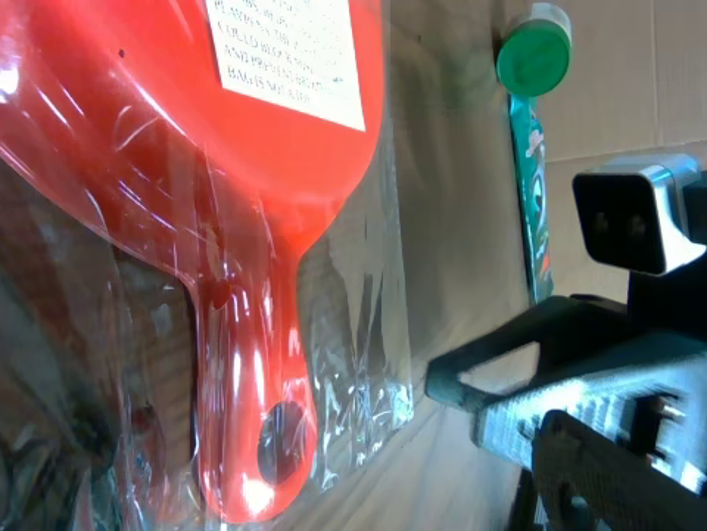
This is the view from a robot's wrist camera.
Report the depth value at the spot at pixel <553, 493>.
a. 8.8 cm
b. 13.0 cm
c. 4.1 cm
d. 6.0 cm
a
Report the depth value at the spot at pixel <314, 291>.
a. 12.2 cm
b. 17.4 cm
b
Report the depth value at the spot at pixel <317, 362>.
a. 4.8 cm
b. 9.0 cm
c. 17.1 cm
c
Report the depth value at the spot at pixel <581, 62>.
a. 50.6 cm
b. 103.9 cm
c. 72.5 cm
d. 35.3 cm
c
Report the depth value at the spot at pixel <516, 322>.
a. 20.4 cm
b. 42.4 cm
a
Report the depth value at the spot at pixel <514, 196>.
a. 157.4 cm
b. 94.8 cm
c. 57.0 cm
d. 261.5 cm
c
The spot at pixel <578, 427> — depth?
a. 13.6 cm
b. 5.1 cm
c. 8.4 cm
c
